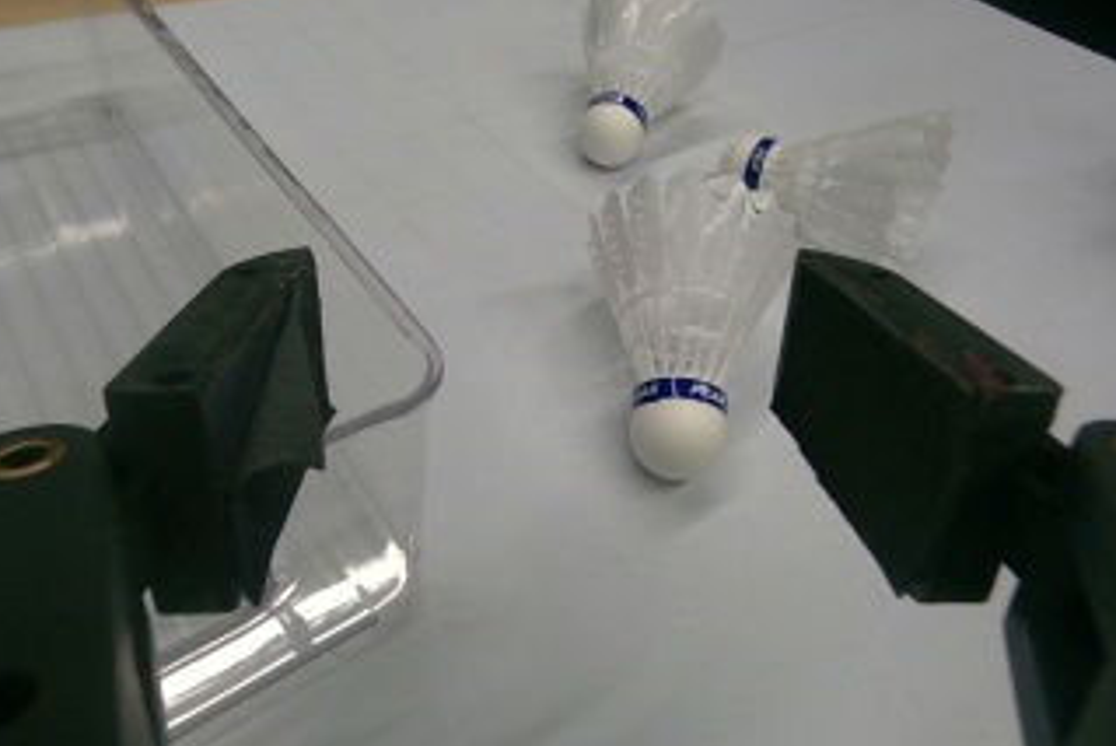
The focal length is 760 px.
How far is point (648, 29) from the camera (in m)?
0.450
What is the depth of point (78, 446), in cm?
7.3
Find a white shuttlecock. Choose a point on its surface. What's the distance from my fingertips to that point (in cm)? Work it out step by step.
Where the fingertips would meet: pixel (551, 321), depth ~ 10.8 cm
White shuttlecock: pixel (690, 236), depth ~ 30.3 cm
Forward = object depth - fingertip depth = 30.3 - 10.8 = 19.5 cm
Right of the fingertips ~ 6.4 cm
Down from the fingertips ~ -4.2 cm
Distance = sqrt(forward**2 + right**2 + down**2) = sqrt(19.5**2 + 6.4**2 + (-4.2)**2) = 20.9 cm
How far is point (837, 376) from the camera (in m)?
0.098
